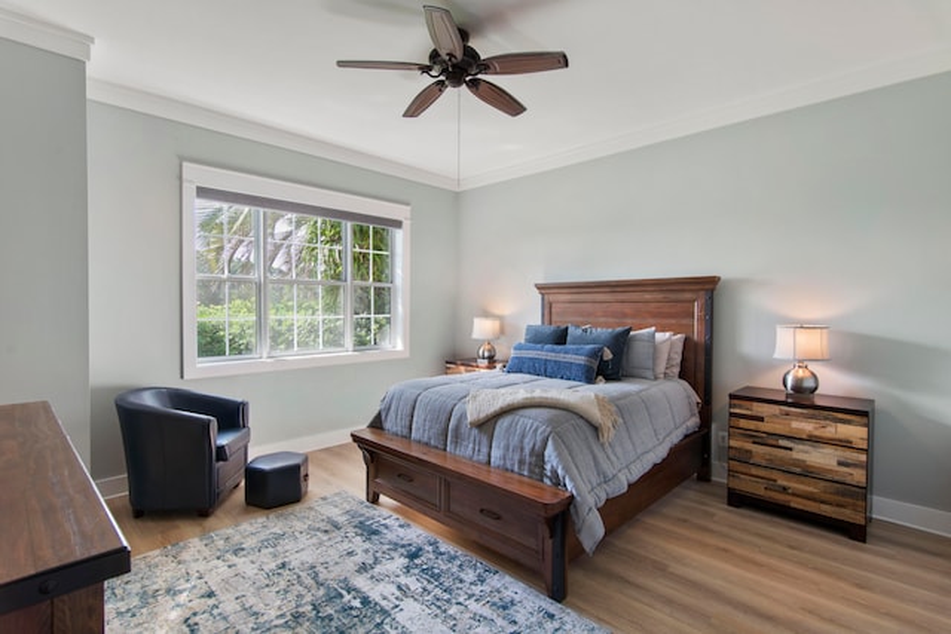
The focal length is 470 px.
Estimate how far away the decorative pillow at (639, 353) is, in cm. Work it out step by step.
Endpoints: (640, 329), (639, 378)
Actual size ≈ 36.8 cm
Apparent size = √((640 - 639)² + (378 - 329)²) = 49 px
Depth = focal length · actual size / apparent size = 470 · 36.8 / 49 = 353.0 cm
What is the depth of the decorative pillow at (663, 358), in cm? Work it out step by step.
Endpoints: (663, 332), (662, 378)
Actual size ≈ 34.2 cm
Apparent size = √((663 - 662)² + (378 - 332)²) = 46 px
Depth = focal length · actual size / apparent size = 470 · 34.2 / 46 = 349.4 cm
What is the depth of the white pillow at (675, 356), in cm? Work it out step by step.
Endpoints: (678, 334), (671, 378)
Actual size ≈ 34.4 cm
Apparent size = √((678 - 671)² + (378 - 334)²) = 45 px
Depth = focal length · actual size / apparent size = 470 · 34.4 / 45 = 359.3 cm
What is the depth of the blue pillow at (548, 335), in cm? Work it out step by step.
Endpoints: (524, 333), (567, 336)
Actual size ≈ 35.3 cm
Apparent size = √((567 - 524)² + (336 - 333)²) = 43 px
Depth = focal length · actual size / apparent size = 470 · 35.3 / 43 = 385.8 cm
